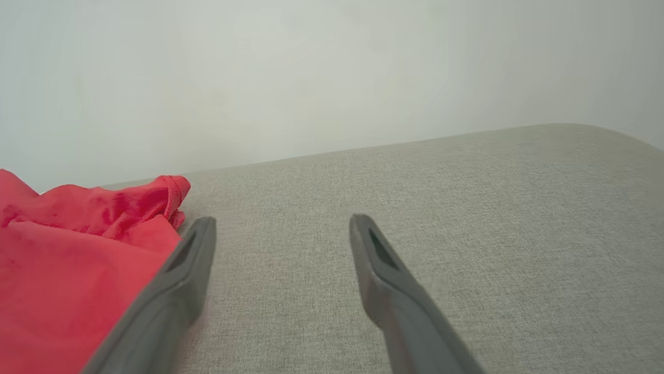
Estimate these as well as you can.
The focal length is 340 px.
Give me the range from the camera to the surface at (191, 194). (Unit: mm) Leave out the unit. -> 375
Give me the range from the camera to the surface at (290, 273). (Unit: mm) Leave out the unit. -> 241
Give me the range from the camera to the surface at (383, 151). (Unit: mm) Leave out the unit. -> 433
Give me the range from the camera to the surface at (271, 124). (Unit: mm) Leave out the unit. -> 595
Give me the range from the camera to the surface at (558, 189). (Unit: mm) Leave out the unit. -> 309
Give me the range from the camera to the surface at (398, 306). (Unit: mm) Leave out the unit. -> 77
